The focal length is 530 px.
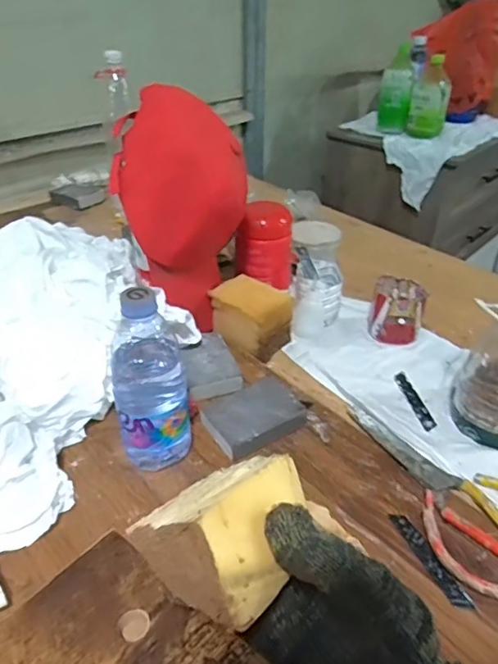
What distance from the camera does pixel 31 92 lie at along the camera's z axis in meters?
1.158

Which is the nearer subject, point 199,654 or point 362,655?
point 362,655

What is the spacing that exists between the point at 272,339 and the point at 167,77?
89.2 cm

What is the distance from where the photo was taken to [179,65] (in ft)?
4.245

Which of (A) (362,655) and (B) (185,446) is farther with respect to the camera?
(B) (185,446)

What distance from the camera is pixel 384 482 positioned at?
0.543m

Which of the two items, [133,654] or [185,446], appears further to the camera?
[185,446]

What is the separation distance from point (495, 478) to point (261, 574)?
1.284 ft

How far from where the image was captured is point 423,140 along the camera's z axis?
1.445m

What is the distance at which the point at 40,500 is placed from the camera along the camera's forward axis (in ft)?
1.654

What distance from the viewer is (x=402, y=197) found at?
56.39 inches

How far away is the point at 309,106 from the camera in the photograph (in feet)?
5.408

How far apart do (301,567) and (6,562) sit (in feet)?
1.134

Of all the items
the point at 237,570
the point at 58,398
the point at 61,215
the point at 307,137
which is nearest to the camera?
the point at 237,570

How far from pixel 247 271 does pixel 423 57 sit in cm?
103.7

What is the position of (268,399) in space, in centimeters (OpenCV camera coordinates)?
(2.2, 7.7, 60.7)

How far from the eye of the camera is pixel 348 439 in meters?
0.592

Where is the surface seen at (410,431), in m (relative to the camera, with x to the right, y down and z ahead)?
(0.181, 0.111, 0.594)

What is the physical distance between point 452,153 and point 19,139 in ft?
3.362

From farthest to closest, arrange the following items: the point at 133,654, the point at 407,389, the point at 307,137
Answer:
the point at 307,137, the point at 407,389, the point at 133,654

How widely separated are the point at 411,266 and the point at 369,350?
35.1 cm

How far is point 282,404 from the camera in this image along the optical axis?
600mm

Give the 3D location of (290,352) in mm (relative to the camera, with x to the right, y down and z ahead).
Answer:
(55, 27, 712)
